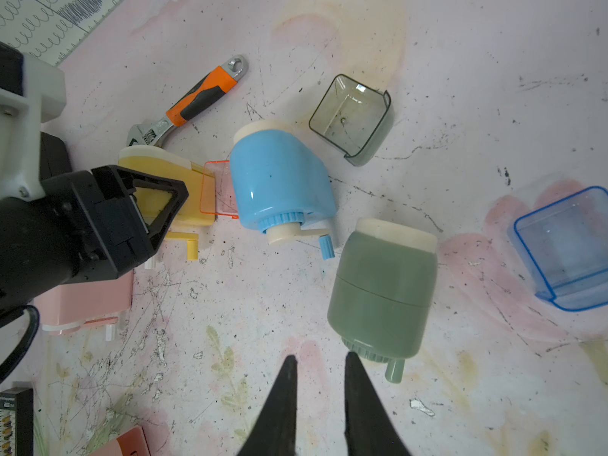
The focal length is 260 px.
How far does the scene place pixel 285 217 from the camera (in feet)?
0.578

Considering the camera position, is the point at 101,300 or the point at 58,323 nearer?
the point at 58,323

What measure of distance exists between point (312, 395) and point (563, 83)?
11.91 inches

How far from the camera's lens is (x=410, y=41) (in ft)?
0.706

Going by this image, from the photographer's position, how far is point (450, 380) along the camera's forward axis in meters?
0.190

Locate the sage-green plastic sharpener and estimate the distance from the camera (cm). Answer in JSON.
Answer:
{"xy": [385, 288], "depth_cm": 13.3}

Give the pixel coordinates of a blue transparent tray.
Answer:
(588,249)

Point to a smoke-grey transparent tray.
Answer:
(350,117)

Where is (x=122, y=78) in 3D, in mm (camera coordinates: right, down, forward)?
(-271, -210, 393)

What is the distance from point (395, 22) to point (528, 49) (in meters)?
0.107

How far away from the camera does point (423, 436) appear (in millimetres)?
196

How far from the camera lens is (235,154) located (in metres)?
0.186

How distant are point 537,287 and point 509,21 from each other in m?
0.187

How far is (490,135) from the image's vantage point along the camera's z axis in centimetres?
18.6

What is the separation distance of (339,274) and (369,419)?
0.092m

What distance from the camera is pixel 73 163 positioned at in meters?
0.435

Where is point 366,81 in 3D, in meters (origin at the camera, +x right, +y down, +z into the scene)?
(0.058, -0.126, 0.230)

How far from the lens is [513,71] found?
0.594 ft

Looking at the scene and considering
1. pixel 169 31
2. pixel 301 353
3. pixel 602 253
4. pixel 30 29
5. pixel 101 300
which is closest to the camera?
pixel 602 253

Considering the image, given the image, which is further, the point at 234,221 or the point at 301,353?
the point at 234,221
